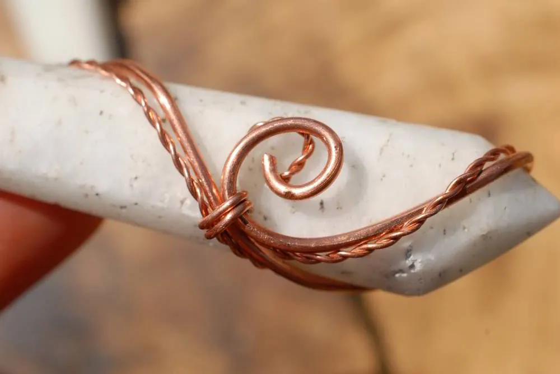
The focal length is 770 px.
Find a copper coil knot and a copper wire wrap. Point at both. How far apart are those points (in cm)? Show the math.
Copper coil knot: pixel (225, 214), depth ~ 5.5 cm
Copper wire wrap: pixel (238, 204), depth ~ 5.5 cm
Gap across the image ~ 0.1 cm
Depth gap = 5.5 - 5.5 = 0.0 cm
Distance = sqrt(gap across the image**2 + depth gap**2) = sqrt(0.1**2 + 0.0**2) = 0.1 cm
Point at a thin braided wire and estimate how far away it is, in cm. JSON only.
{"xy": [407, 225], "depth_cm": 5.4}
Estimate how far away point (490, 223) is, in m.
0.057
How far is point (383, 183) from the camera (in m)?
0.057
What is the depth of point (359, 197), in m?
0.058
